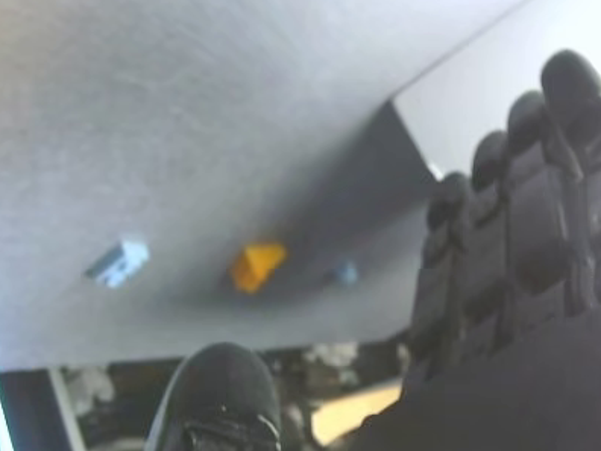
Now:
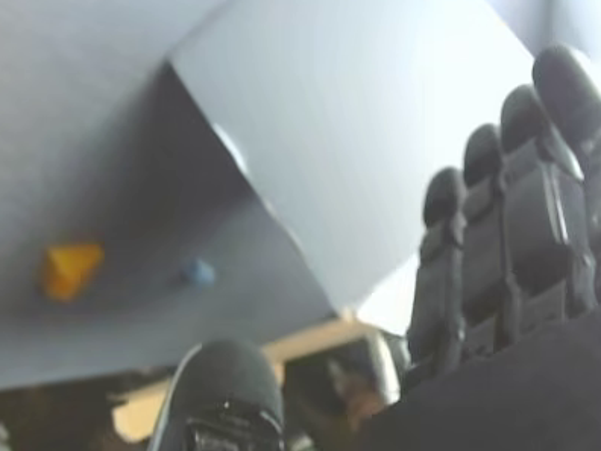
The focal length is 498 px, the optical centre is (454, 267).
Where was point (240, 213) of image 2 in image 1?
[400, 225]
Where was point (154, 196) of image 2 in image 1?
[337, 209]
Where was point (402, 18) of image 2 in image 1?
out of view
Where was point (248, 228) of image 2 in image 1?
[396, 238]
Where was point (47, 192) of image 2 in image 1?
[262, 202]
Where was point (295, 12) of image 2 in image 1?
[516, 67]
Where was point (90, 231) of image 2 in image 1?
[280, 235]
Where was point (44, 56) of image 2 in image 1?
[300, 94]
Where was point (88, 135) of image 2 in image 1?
[308, 158]
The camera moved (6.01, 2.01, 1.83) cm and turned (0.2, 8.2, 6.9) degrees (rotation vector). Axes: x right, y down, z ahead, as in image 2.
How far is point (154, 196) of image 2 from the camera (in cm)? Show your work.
Same point in image 1: (337, 209)
Lens distortion: small
Without the rotation = (337, 209) rotated by (-0.2, -8.2, -6.9) degrees = (252, 228)
Disparity in x = 252 - 154 = 98 px
Pixels from centre = 252 - 454 = -202 px
Depth = (focal length * move right - pixels from centre * move ahead) / disparity = (498 * 6.01 - (-202) * 1.83) / 98 = (2992.98 - (-369.66)) / 98 = 3362.64 / 98 = 34.3 cm
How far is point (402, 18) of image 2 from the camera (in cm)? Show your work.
Same point in image 1: out of view, so can't triangulate
Depth ~ 23.3 cm
